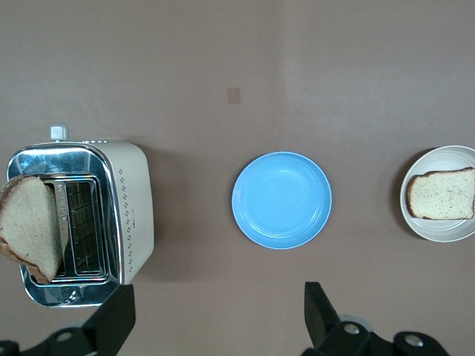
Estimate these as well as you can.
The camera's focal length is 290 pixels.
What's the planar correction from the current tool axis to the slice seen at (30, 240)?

10.6 inches left, then 1.4 inches down

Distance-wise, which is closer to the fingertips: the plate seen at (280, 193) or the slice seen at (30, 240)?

The slice

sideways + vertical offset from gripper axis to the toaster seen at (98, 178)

7.5 inches left, then 1.8 inches up

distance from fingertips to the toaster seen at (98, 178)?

Roughly 12.3 inches

